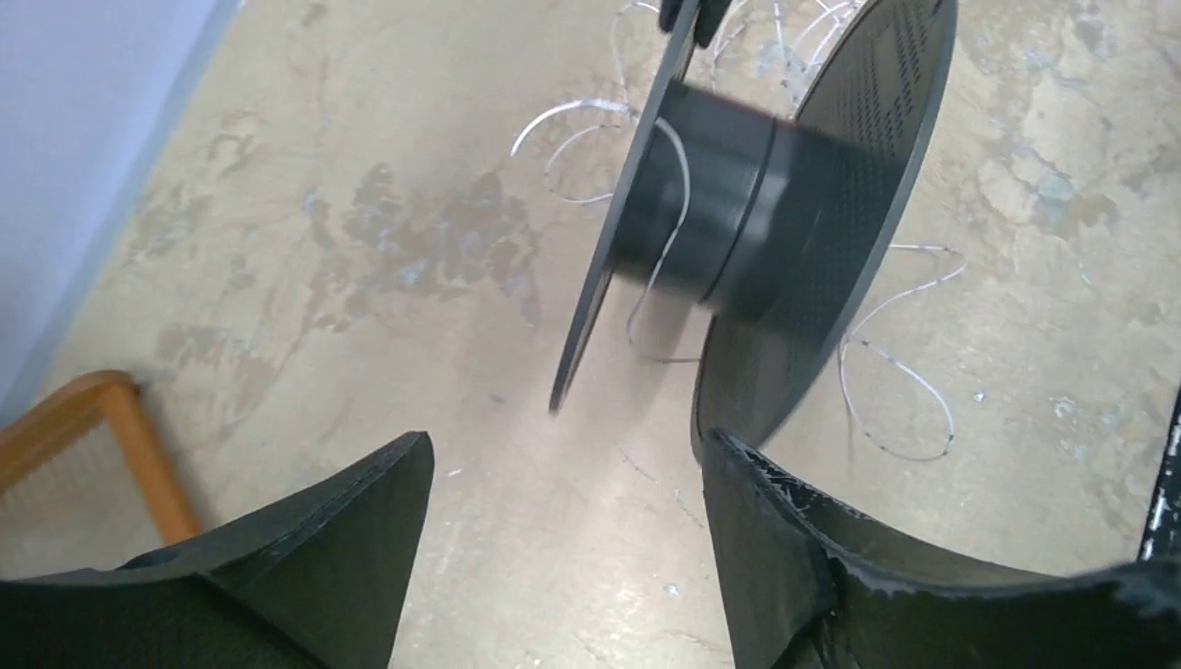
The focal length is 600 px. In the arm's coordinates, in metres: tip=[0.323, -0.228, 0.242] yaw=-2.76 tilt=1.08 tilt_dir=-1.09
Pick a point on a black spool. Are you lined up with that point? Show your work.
Black spool: at (759, 209)
Going straight down, the gripper lands at: (648, 467)
Gap right in the picture ≈ 0.054 m
Gap up in the picture ≈ 0.078 m
Picture right, in the arm's axes = (cos(yaw), sin(yaw)) = (cos(-2.76), sin(-2.76)) = (-0.928, -0.372)
Picture up, in the arm's axes = (-sin(yaw), cos(yaw)) = (0.372, -0.928)
Move = gap right · picture right + gap up · picture up = 0.054 · (-0.928, -0.372) + 0.078 · (0.372, -0.928) = (-0.021, -0.092) m
New position = tip + move = (0.323, -0.228) + (-0.021, -0.092) = (0.302, -0.320) m
Distance to move = √((-0.021)² + (-0.092)²) = 0.094 m
Lined up (within 0.02 m)? 0.094 ≥ 0.02, so no
